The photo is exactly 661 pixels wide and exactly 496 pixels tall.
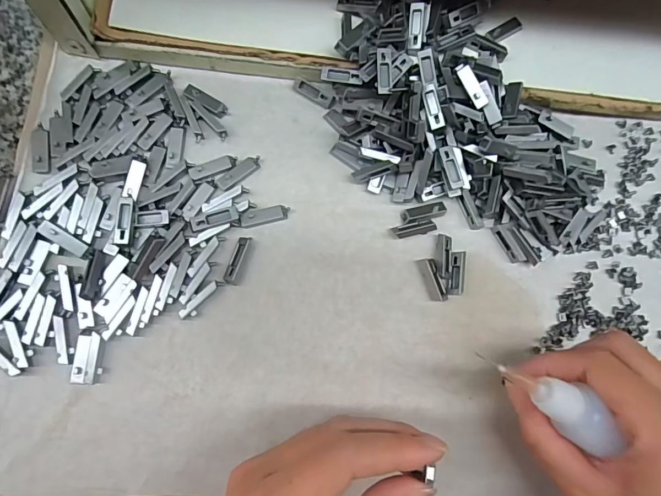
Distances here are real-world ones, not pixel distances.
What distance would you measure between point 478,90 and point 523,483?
204 millimetres

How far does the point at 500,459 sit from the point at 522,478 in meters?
0.013

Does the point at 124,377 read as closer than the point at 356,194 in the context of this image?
Yes

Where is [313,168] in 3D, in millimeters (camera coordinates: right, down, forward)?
(-10, -45, 239)

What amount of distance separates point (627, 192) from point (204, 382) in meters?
0.266

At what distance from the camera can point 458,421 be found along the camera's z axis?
220 mm

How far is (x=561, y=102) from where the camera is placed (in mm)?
249

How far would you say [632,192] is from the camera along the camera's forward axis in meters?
0.255

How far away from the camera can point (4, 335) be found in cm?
19.7

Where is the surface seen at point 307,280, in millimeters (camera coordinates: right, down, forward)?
(-13, 17, 227)

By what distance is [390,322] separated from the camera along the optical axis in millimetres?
226

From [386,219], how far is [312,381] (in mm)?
96

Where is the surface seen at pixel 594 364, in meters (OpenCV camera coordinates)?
(0.112, 0.050, 0.180)

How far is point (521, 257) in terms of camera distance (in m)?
0.234

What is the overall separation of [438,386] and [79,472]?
17.9 centimetres

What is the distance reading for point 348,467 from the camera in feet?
0.493

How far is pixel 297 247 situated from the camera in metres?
0.230

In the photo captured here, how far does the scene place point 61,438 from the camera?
200 mm

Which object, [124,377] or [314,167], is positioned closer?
[124,377]

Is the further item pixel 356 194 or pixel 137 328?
pixel 356 194

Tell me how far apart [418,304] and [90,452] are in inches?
6.98
